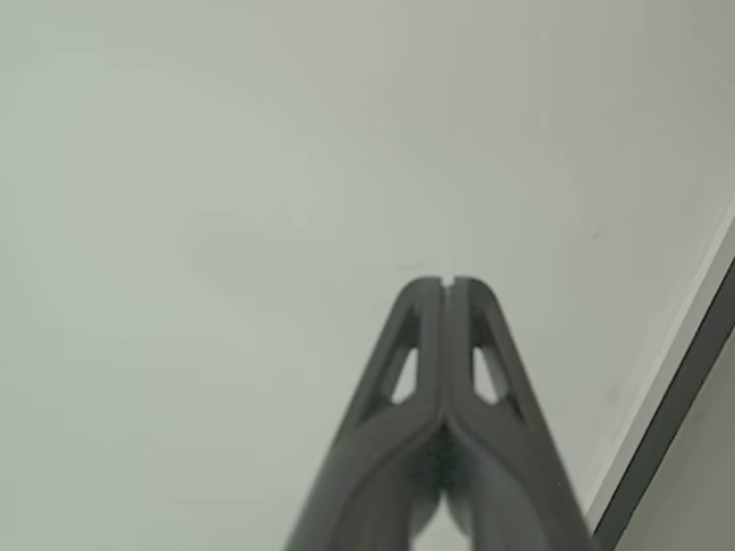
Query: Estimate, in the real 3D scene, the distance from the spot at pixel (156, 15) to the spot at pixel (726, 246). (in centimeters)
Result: About 59.1 cm apart.
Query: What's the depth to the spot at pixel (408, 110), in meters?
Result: The spot at pixel (408, 110) sits about 0.709 m away.
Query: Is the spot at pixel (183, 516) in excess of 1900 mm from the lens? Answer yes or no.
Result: no
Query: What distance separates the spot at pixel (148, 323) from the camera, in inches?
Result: That's 32.9 in.
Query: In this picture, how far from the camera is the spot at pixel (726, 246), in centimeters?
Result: Maybe 77.4 cm.
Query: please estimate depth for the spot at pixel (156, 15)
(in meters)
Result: 0.667 m from the camera.
